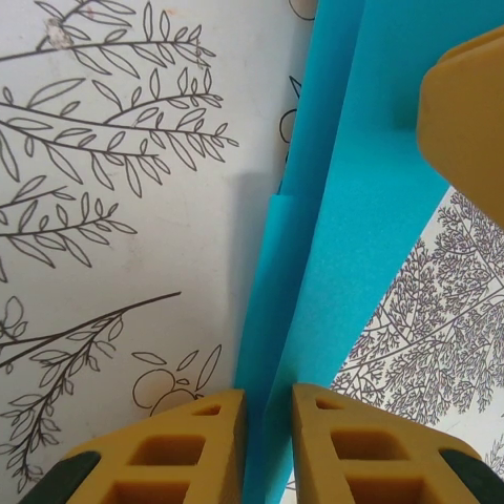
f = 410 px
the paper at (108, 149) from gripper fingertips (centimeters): 6.4
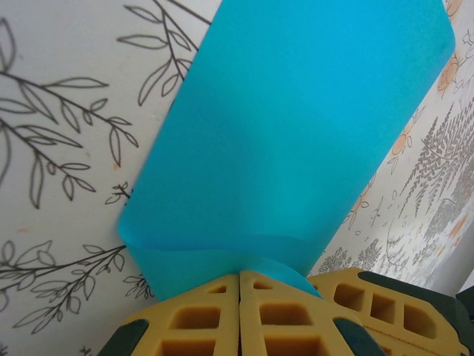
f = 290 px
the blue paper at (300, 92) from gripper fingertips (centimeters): 6.2
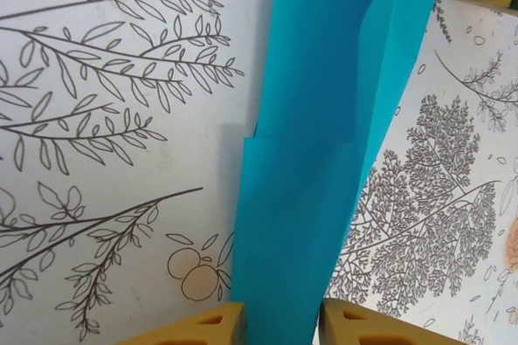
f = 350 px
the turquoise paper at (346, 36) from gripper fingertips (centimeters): 7.7
